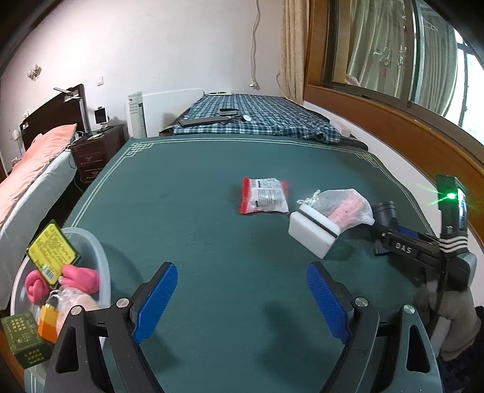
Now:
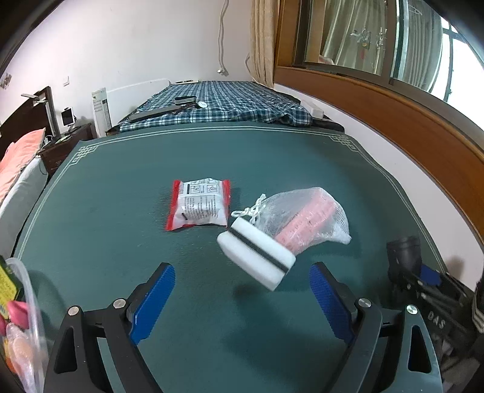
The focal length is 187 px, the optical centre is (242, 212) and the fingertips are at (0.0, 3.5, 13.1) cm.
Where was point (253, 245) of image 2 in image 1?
[315, 221]
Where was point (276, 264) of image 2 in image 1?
[330, 233]
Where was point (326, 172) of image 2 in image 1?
[355, 183]
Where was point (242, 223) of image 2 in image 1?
[307, 207]
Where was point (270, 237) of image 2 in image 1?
[325, 217]
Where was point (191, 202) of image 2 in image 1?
[263, 193]
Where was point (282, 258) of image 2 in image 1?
[334, 230]
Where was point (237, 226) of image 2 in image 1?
[303, 209]
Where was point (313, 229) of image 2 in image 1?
[349, 216]
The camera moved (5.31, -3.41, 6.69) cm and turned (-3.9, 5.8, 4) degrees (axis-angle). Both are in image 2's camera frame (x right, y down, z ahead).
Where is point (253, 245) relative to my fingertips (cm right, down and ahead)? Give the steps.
In image 1: (315, 221)
Lens distortion: too large to triangulate
Depth by eye ≈ 13.8 cm
Right of the camera = (x - centre x) × depth / focal length = (253 - 242) × 13.8 / 187 = 0.8 cm
Down from the camera = (y - centre y) × depth / focal length = (245 - 212) × 13.8 / 187 = 2.4 cm
From the fingertips = (right, down, depth) - fingertips = (0.8, 2.4, 13.8) - (0.0, 3.5, 13.1) = (0.8, -1.1, 0.7) cm
Is that point where the fingertips would close? maybe
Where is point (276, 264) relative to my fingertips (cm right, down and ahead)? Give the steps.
In image 1: (330, 233)
Lens distortion: small
Corrected for the turn = (330, 233) rotated by (3.9, -5.8, -4) degrees = (308, 214)
Parallax in y = 214 - 264 = -50 px
Pixels from centre = 214 - 212 = 2 px
Depth = (focal length × move down - pixels from centre × move ahead) / parallax = (187 × (-3.41) - 2 × 6.69) / (-50) = (-637.67 - 13.38) / (-50) = -651.05 / (-50) = 13.0 cm
Right of the camera = (x - centre x) × depth / focal length = (276 - 242) × 13.0 / 187 = 2.4 cm
Down from the camera = (y - centre y) × depth / focal length = (264 - 212) × 13.0 / 187 = 3.6 cm
From the fingertips = (right, down, depth) - fingertips = (2.4, 3.6, 13.0) - (0.0, 3.5, 13.1) = (2.4, 0.1, -0.1) cm
Is that point where the fingertips would close? maybe
